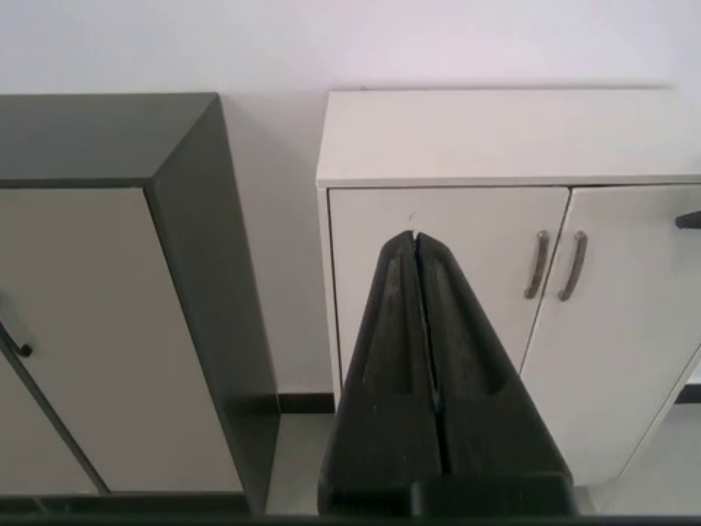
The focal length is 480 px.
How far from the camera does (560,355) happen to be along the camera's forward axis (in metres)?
0.64

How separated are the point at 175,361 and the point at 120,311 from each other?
101 millimetres

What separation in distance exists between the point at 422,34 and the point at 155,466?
0.79 metres

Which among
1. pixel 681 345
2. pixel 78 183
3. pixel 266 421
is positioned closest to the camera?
pixel 78 183

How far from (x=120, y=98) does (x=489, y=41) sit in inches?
20.45

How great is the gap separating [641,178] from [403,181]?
0.24 metres

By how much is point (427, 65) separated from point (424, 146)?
211mm

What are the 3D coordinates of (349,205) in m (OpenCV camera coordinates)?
(-0.002, -0.059, 0.504)

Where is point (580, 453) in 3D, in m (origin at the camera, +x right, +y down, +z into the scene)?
(0.376, 0.314, 0.785)

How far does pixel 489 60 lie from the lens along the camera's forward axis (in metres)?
0.69

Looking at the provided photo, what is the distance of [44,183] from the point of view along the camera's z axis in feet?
1.66

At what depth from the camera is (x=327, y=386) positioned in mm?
1117

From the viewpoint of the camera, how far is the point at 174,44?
2.244 ft

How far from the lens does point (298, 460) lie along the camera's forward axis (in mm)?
1073

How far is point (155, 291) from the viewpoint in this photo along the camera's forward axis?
0.58 metres

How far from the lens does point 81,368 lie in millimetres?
675

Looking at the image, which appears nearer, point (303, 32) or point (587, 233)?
point (587, 233)

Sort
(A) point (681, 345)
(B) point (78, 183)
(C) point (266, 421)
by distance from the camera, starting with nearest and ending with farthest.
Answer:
(B) point (78, 183) → (A) point (681, 345) → (C) point (266, 421)

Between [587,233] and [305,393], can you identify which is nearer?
[587,233]

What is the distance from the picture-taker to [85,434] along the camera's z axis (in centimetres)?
77.3

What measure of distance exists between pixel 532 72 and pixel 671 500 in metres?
0.92

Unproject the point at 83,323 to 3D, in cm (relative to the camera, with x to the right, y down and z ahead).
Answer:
(-33.0, 7.5, 62.1)
